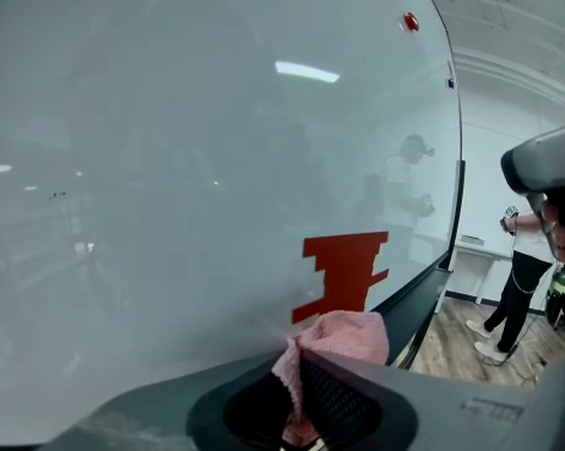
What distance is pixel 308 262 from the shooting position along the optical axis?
11.0 centimetres

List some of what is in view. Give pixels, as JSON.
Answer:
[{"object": "cloth", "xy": [343, 337]}]

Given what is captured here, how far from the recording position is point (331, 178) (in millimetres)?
115

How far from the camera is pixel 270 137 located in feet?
0.292

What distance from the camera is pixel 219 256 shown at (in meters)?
0.080

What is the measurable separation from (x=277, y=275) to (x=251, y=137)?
7.0 cm

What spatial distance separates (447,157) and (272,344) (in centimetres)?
50.6

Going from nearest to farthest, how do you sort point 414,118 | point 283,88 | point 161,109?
point 161,109
point 283,88
point 414,118

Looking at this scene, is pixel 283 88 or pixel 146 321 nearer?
pixel 146 321

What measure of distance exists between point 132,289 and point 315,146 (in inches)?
4.52

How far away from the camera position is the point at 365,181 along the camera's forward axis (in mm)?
137

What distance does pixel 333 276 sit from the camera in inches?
4.93

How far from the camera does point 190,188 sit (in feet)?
0.237

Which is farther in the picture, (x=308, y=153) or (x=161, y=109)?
(x=308, y=153)

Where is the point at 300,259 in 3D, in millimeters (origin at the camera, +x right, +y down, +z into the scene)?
(11, 20, 106)

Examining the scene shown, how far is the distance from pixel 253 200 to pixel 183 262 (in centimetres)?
4.2

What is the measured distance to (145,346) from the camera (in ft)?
0.196

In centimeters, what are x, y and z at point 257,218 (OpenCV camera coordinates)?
(-1.2, -0.3, 9.1)
